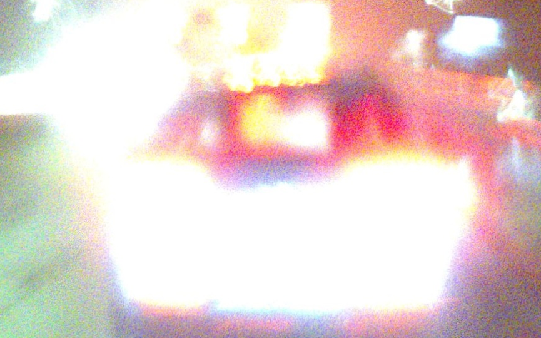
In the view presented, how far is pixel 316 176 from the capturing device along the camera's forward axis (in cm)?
991

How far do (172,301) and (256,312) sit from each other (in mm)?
392

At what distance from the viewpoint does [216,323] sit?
9.79m

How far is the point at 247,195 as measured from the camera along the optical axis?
32.2 ft

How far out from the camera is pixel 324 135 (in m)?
9.88

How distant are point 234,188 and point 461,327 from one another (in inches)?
48.1

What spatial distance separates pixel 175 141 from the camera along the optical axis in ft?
32.9

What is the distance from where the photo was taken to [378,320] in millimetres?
9727

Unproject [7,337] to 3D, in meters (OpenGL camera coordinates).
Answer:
(-1.47, -0.93, -11.98)

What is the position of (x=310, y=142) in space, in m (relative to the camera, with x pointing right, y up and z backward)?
(0.18, 0.12, -9.87)

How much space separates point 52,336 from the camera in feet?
39.4

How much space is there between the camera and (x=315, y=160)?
9.89 meters

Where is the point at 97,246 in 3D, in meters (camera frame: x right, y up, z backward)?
(-0.79, -0.35, -9.78)

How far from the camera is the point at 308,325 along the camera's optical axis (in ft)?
32.1
